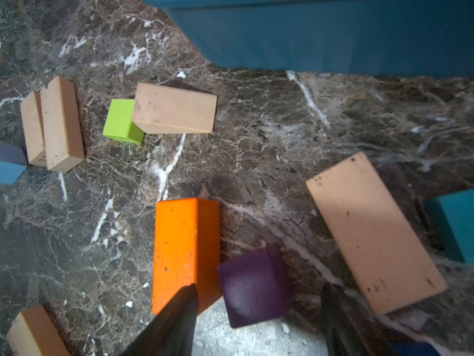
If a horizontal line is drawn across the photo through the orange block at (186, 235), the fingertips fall below it.
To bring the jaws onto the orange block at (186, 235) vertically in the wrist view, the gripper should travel 13 millimetres up.
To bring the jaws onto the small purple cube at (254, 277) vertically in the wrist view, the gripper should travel 6 millimetres up.
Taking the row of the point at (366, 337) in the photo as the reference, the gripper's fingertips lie above it.
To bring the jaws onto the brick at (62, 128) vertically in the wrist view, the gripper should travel 49 millimetres up.
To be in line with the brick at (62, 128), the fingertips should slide 181 millimetres left.
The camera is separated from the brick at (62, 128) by 184 millimetres.
